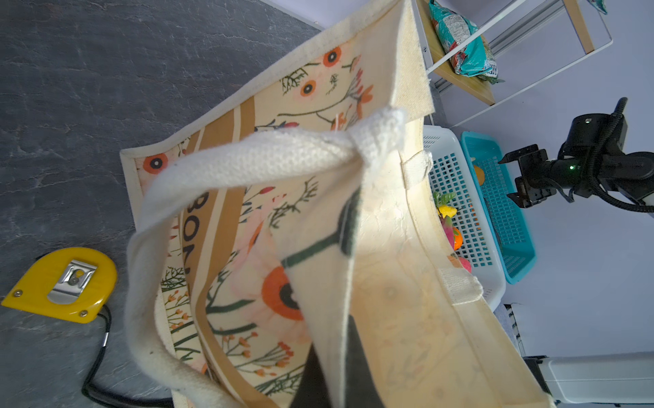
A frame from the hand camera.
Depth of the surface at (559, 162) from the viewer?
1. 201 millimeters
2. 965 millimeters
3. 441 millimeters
3
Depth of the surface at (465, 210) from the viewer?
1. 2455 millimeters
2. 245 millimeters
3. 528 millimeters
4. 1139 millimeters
3
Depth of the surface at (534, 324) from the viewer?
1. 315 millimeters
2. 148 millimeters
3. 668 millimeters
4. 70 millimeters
3
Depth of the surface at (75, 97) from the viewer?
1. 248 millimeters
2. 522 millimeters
1
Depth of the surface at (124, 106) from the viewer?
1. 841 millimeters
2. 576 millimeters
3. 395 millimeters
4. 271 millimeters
4
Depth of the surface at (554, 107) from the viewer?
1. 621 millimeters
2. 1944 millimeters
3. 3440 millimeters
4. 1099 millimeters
1
